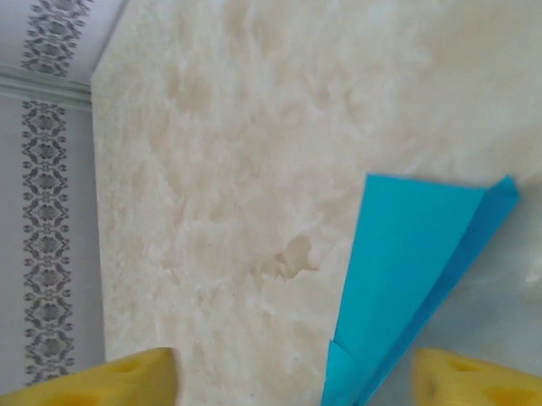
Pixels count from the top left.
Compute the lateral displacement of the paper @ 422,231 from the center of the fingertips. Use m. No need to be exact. right by 0.06 metres
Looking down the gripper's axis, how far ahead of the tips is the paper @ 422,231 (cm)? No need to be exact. around 10 centimetres
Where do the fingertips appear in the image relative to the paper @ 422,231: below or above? below
